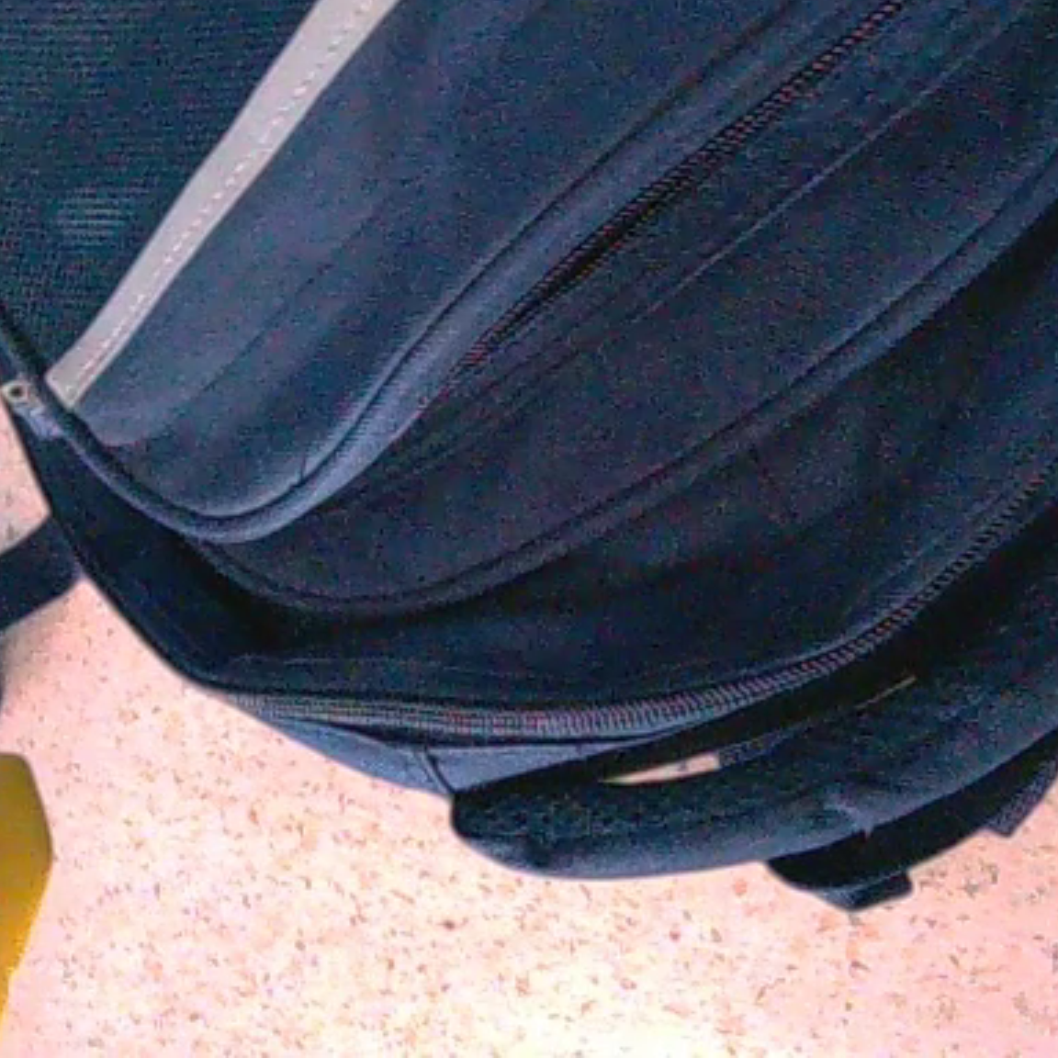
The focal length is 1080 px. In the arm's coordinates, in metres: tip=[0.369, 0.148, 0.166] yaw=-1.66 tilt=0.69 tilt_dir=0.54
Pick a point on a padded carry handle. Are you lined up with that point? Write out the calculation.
Padded carry handle: at (781, 797)
Where the gripper would land if lowered straight down: (809, 671)
Error right in the picture ≈ -0.009 m
Error up in the picture ≈ -0.023 m
Picture right, in the arm's axes = (cos(yaw), sin(yaw)) = (cos(-1.66), sin(-1.66)) = (-0.089, -0.996)
Picture up, in the arm's axes = (-sin(yaw), cos(yaw)) = (0.996, -0.089)
Move = error right × picture right + error up × picture up = -0.009 × (-0.089, -0.996) + (-0.023) × (0.996, -0.089) = (-0.022, 0.011) m
New position = tip + move = (0.369, 0.148) + (-0.022, 0.011) = (0.347, 0.159) m
Distance to move = √((-0.022)² + 0.011²) = 0.025 m
Lined up (within 0.02 m)? 0.025 ≥ 0.02, so no
